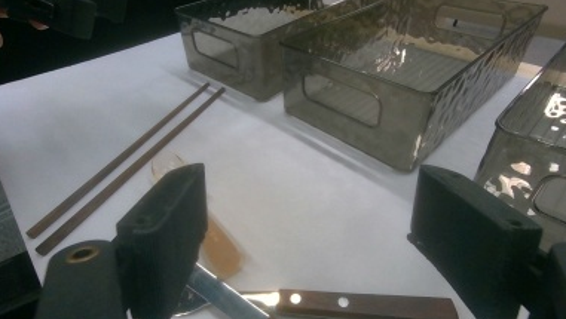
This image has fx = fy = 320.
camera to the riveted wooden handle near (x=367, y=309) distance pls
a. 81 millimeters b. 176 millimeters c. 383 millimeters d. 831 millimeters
b.
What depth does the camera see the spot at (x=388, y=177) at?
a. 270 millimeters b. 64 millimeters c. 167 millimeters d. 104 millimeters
a.
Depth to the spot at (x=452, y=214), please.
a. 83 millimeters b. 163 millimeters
a.
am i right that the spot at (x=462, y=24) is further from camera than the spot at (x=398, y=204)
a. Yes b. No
a.
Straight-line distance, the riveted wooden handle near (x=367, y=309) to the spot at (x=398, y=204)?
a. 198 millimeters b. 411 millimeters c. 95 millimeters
c.
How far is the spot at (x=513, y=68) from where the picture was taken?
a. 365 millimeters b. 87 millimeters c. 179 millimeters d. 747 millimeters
a.
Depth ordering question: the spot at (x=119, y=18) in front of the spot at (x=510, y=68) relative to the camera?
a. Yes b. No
a.
